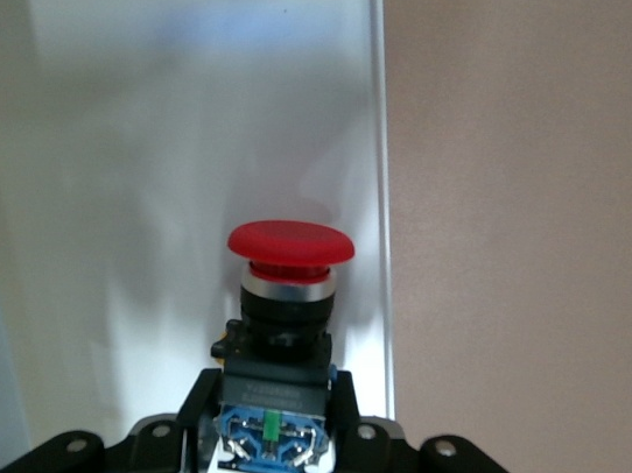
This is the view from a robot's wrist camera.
Operator: the depth at the red button at [288, 259]?
Robot: 12.5 centimeters
Operator: What's the camera depth reading for the spot at pixel [96, 393]?
Robot: 18.2 centimeters
Operator: the spot at pixel [367, 92] further than 10 centimeters from cam
(Y/N)
Robot: Y
Operator: How far back from the lens is the spot at pixel [267, 193]?
Robot: 15.6 centimeters
Operator: Is it the case that the spot at pixel [130, 185] lies farther from the camera than the spot at pixel [494, 297]? (Y/N)
Robot: N
